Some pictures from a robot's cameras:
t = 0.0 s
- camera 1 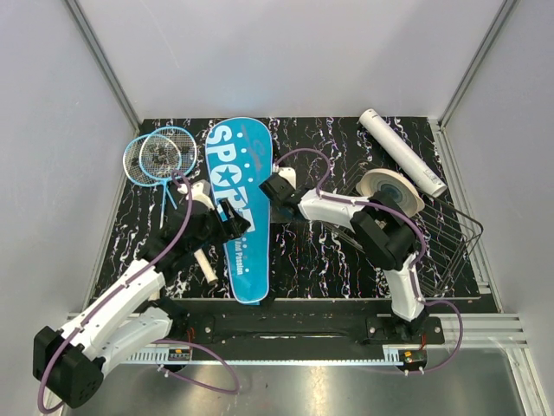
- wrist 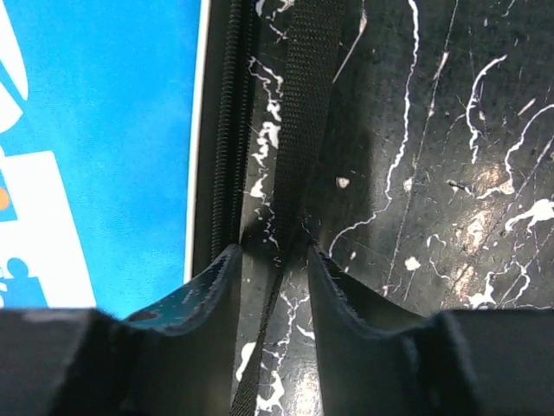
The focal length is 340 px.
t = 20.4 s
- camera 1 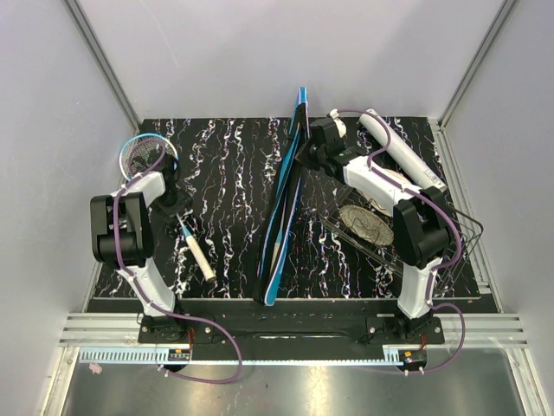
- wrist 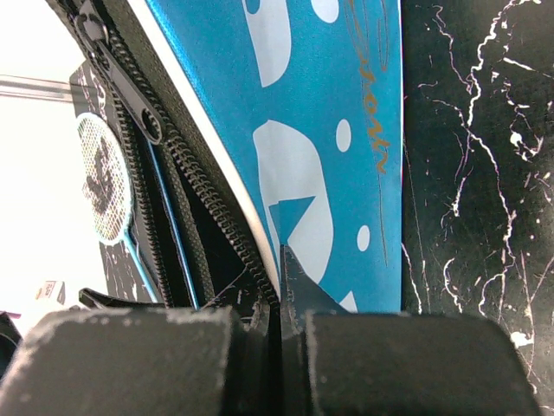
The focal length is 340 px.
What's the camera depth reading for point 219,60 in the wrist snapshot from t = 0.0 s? Around 12.6 cm.
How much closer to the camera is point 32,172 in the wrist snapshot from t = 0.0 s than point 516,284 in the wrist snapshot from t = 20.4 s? 7.6 cm.
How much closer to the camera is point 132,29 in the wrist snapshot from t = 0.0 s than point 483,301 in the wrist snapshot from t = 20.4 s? 10.9 cm.
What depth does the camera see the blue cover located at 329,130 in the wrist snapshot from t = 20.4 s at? Around 17.1 cm.
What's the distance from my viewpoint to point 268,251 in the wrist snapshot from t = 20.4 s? Around 10.7 cm.
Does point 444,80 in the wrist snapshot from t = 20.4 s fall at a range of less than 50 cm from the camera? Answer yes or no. Yes.
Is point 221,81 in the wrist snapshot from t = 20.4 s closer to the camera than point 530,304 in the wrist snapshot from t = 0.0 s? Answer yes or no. Yes.
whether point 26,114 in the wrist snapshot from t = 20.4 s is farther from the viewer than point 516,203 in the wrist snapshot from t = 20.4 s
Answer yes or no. Yes.
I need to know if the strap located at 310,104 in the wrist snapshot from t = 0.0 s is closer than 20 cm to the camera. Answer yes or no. Yes.
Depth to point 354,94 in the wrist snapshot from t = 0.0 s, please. Around 13.3 cm.
